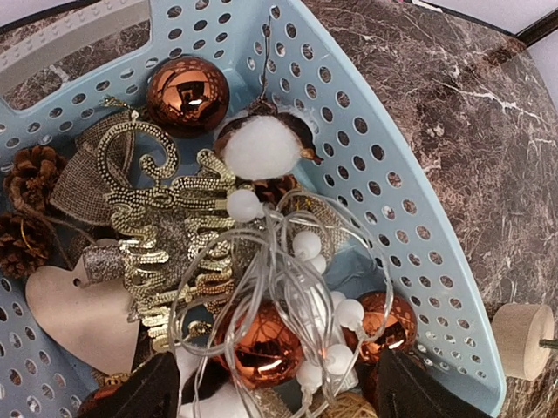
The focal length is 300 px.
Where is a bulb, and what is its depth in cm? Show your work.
Location: (245, 208)
Opposite edges: (227, 206), (261, 206)
Size in pixels = 261 - 227 = 34 px
Actual size ≈ 1.7 cm
Depth = focal length * actual size / size in pixels = 300 * 1.7 / 34 = 15.0 cm
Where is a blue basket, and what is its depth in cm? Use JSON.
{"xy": [370, 171], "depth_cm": 14.1}
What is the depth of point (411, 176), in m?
0.12
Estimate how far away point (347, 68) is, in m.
0.12
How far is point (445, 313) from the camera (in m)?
0.14
